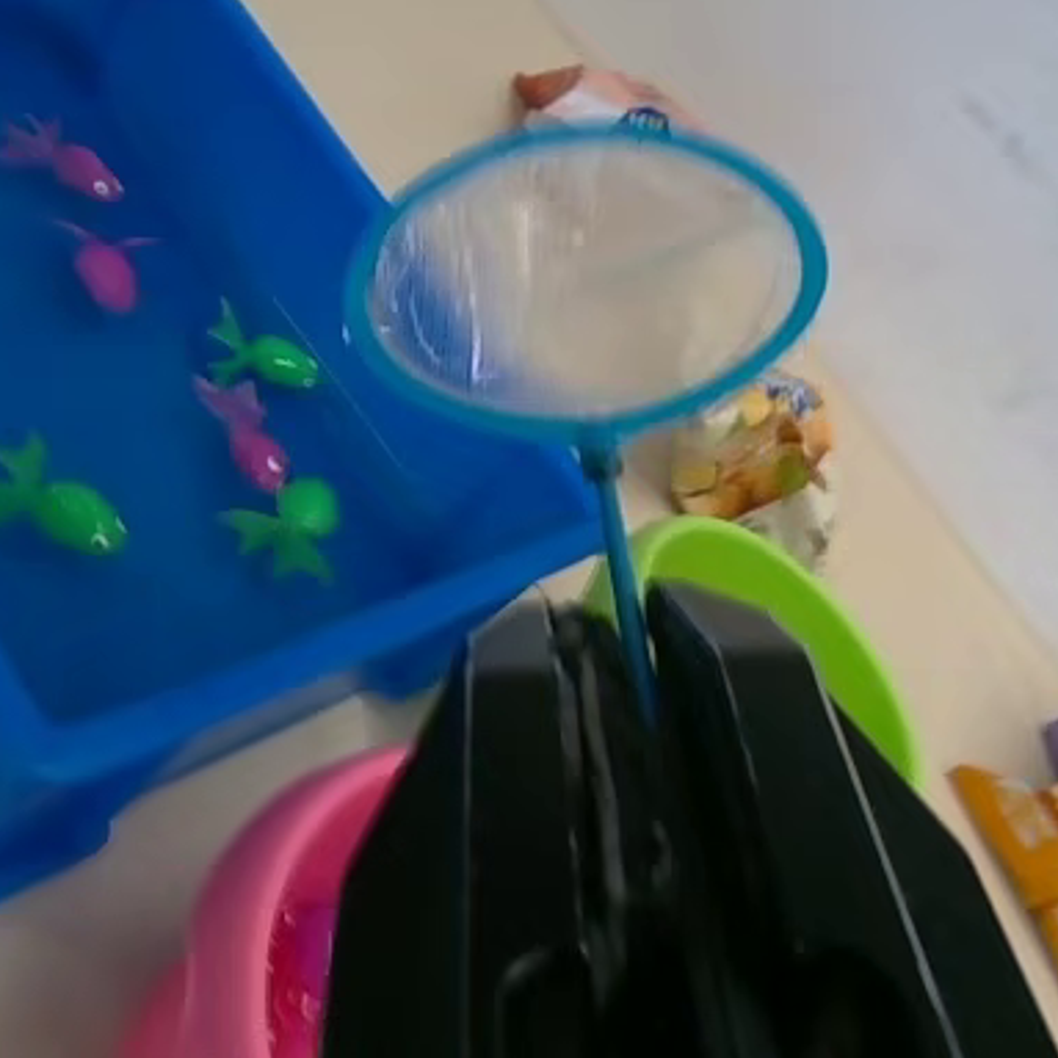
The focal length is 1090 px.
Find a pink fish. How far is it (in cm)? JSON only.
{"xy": [73, 161], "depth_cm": 34.5}
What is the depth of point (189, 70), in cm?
36.1
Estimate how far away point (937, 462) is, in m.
0.736
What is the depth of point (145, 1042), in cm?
22.5
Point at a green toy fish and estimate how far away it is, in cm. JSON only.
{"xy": [308, 506], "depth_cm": 32.4}
